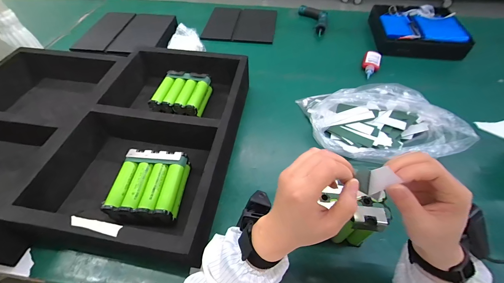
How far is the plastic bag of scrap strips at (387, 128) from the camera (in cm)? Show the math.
Edge pixels: (314, 138), (468, 123)
Actual span across the line of sight ≈ 43.4 cm
Span in the image = √((468 - 314)² + (138 - 123)²) = 155 px
Focal length ≈ 240 px
Distance = focal length × actual span / span in the image = 240 × 43.4 / 155 = 67.2 cm
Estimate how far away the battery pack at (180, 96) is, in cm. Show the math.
Edge pixels: (155, 90), (210, 97)
Actual span across the line of sight ≈ 16.0 cm
Span in the image = √((210 - 155)² + (97 - 90)²) = 55 px
Distance = focal length × actual span / span in the image = 240 × 16.0 / 55 = 69.8 cm
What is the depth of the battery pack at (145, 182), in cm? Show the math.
Edge pixels: (101, 209), (187, 156)
Actual span across the line of sight ≈ 22.0 cm
Span in the image = √((187 - 101)² + (209 - 156)²) = 101 px
Distance = focal length × actual span / span in the image = 240 × 22.0 / 101 = 52.3 cm
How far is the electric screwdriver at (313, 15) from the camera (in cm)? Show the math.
Edge pixels: (300, 6), (324, 33)
Actual span across the line of sight ≈ 16.3 cm
Span in the image = √((324 - 300)² + (33 - 6)²) = 36 px
Distance = focal length × actual span / span in the image = 240 × 16.3 / 36 = 108.7 cm
